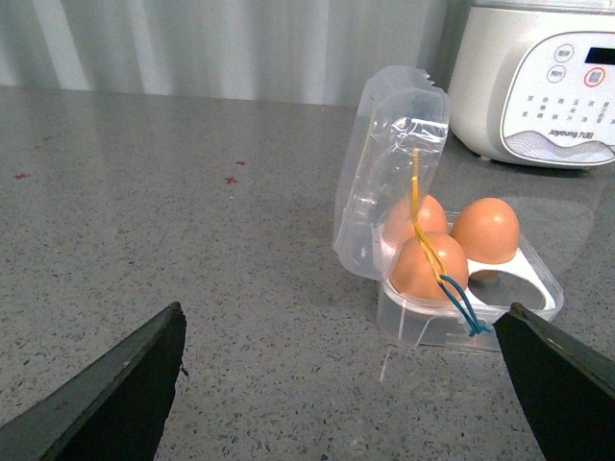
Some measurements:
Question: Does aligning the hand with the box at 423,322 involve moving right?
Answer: Yes

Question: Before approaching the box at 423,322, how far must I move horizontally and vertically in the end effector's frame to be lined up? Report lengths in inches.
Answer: right by 2.2, then down by 3.0

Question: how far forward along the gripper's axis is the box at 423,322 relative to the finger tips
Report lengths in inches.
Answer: 3.2

